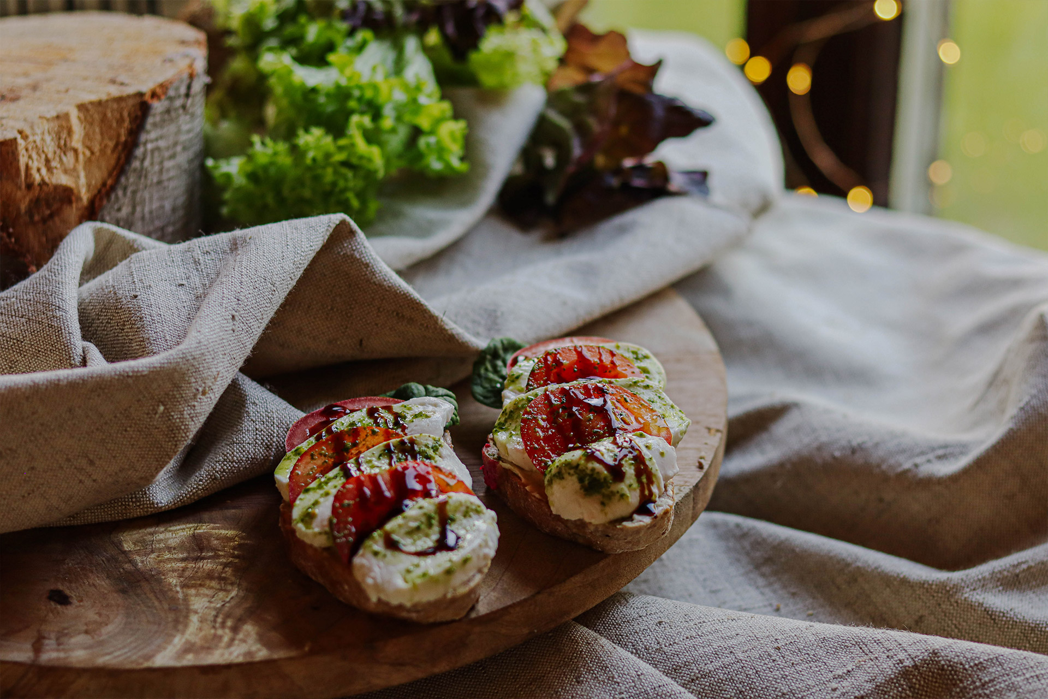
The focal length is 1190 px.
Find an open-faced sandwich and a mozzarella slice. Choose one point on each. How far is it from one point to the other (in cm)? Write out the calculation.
Open-faced sandwich: at (387, 505), depth: about 49.3 cm
Mozzarella slice: at (406, 419), depth: about 54.8 cm
Offset across the image: about 3.3 cm
Depth offset = 54.8 - 49.3 = 5.5 cm
Total distance = sqrt(offset across the image^2 + depth offset^2) = sqrt(3.3^2 + 5.5^2) = 6.4 cm
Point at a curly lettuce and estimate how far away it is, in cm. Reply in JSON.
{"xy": [335, 126], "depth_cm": 76.7}
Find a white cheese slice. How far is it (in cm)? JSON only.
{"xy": [416, 556], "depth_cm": 47.9}
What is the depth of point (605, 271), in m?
0.736
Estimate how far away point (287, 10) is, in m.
0.873
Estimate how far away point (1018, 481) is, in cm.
64.9
